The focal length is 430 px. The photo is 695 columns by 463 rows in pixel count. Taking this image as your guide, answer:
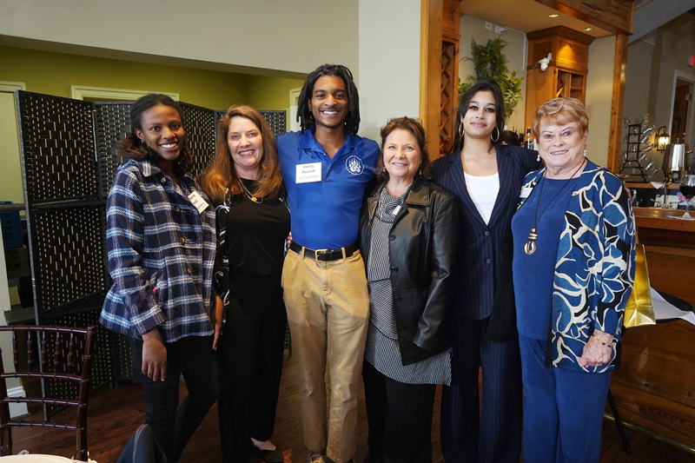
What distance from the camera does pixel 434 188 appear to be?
1.68m

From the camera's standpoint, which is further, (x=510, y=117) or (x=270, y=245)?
(x=510, y=117)

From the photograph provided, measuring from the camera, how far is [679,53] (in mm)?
8242

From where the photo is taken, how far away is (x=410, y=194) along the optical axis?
168 cm

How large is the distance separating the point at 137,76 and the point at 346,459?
18.9 ft

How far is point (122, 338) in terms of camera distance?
288 cm

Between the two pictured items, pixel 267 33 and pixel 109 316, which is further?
pixel 267 33

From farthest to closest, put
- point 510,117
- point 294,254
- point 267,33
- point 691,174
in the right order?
point 510,117 > point 267,33 > point 691,174 > point 294,254

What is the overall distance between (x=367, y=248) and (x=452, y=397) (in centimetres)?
73

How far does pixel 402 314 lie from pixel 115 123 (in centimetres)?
214

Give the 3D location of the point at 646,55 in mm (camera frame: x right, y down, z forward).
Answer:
(5179, -3052, 7512)

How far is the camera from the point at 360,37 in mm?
3922

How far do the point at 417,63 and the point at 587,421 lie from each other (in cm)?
280

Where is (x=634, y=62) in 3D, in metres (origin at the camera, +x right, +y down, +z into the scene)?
(4.87, -2.87, 7.37)

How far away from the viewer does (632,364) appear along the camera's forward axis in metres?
2.21

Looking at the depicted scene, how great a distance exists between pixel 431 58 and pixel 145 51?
2066 millimetres

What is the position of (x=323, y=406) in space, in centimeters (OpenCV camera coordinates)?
(-11, 77, 192)

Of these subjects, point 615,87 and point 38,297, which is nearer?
point 38,297

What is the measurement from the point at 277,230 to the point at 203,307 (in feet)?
1.43

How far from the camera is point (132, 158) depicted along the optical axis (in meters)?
1.54

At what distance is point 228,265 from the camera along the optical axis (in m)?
1.79

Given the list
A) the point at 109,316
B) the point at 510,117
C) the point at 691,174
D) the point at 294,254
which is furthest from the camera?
the point at 510,117

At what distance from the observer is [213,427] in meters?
2.40
